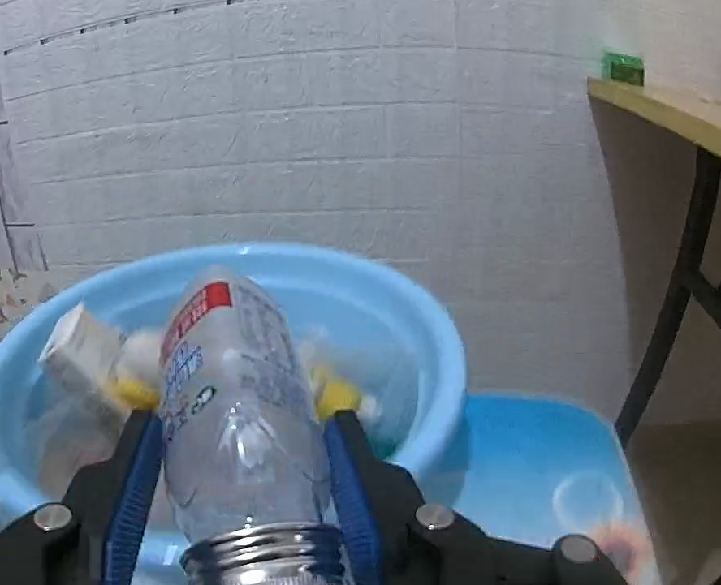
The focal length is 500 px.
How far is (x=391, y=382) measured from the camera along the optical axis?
28.4cm

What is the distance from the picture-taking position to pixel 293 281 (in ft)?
1.12

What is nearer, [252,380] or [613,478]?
[252,380]

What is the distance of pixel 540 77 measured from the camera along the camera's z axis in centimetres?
60.8

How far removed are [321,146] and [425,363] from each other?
1.577 ft

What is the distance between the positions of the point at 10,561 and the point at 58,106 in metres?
0.76

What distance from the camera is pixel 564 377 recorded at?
852 mm

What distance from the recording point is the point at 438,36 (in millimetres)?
586

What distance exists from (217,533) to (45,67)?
76.8cm

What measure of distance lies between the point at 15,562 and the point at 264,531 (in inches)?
1.75

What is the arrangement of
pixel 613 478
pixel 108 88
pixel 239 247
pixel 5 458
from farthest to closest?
pixel 108 88 > pixel 239 247 > pixel 613 478 > pixel 5 458

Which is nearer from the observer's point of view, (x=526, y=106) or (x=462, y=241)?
(x=526, y=106)

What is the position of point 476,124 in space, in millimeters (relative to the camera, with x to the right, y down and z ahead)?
(166, -224, 644)

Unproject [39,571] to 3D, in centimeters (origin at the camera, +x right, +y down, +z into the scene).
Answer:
(-4.4, 4.2, 5.3)

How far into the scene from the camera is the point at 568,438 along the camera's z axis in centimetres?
31.2

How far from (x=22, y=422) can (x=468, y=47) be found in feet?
2.08

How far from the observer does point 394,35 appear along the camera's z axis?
587 millimetres

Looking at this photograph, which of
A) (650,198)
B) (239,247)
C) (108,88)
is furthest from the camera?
(650,198)

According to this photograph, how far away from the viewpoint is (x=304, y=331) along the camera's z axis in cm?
33.8

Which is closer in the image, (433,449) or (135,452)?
(135,452)

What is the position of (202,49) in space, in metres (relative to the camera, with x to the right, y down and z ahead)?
(-0.198, -0.330, 0.591)

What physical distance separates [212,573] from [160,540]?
2.80 inches

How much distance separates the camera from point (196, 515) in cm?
8.8
